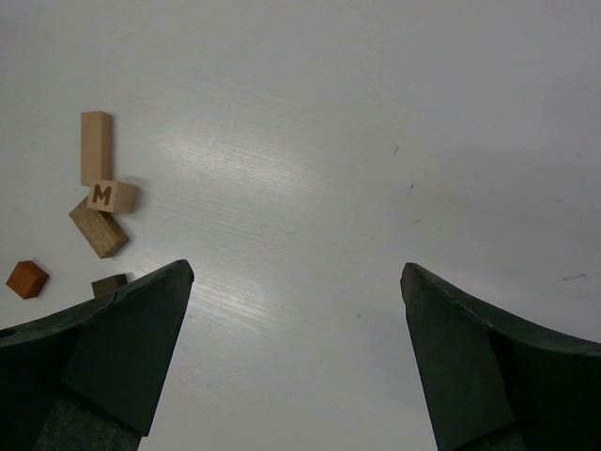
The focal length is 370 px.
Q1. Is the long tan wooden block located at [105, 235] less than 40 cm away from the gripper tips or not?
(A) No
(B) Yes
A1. B

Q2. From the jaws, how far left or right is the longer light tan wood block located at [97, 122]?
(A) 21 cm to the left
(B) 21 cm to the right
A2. A

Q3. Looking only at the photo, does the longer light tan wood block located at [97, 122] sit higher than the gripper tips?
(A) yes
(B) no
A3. A

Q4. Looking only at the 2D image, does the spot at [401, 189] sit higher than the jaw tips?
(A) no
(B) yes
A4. B

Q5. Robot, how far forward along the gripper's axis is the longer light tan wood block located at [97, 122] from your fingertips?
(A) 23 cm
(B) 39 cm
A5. A

